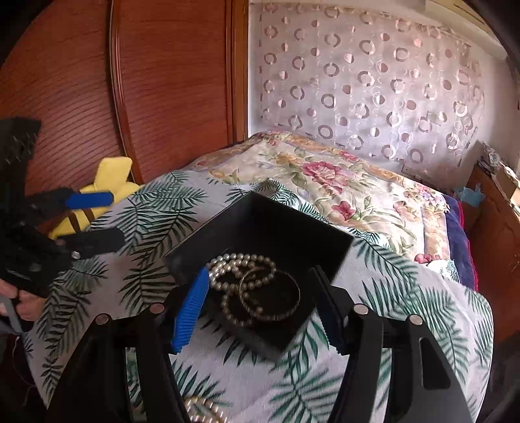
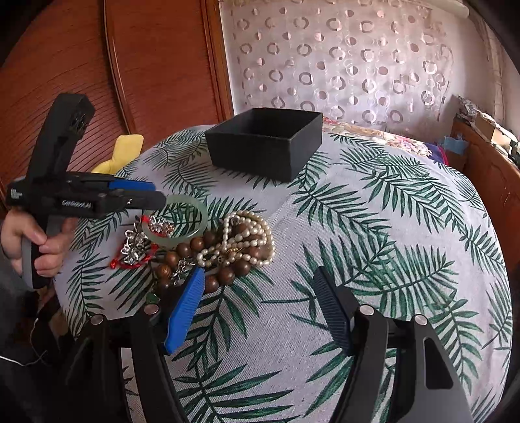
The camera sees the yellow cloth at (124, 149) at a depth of 0.539 m.
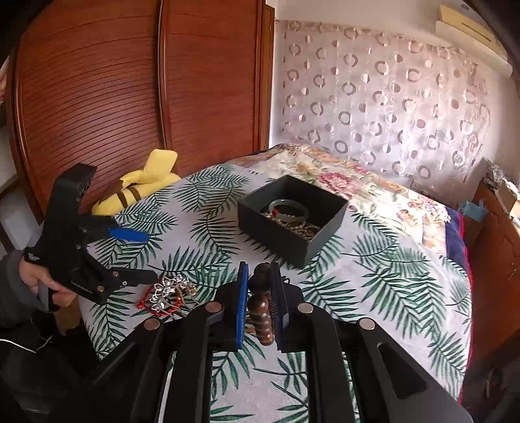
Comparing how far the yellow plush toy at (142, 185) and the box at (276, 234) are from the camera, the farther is the yellow plush toy.
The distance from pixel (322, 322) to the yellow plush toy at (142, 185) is 0.736 m.
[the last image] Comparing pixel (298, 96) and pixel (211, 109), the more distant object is pixel (298, 96).
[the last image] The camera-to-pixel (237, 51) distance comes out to 0.889 m.
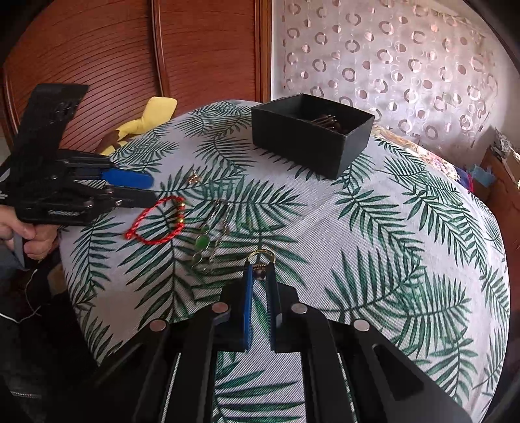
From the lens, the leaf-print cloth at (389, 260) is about 0.142 m away.
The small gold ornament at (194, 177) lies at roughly 0.222 m from the camera.
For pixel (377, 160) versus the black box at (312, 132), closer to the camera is the black box at (312, 132).
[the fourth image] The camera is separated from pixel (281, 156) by 0.246 m.
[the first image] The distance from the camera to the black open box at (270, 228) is 0.234 m.
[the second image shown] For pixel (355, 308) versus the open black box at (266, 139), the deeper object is the open black box at (266, 139).
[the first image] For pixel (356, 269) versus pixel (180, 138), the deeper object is pixel (180, 138).
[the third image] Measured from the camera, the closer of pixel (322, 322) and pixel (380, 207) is pixel (322, 322).
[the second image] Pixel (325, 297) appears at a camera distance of 0.092 m.
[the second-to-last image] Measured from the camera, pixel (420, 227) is 0.787 m away.
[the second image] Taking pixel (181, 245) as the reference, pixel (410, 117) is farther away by 1.187 m.
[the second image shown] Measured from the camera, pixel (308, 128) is 0.229 m away.
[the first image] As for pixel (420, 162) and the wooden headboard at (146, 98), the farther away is pixel (420, 162).
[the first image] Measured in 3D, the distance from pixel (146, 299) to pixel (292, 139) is 1.290 m.
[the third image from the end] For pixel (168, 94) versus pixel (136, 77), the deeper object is pixel (168, 94).
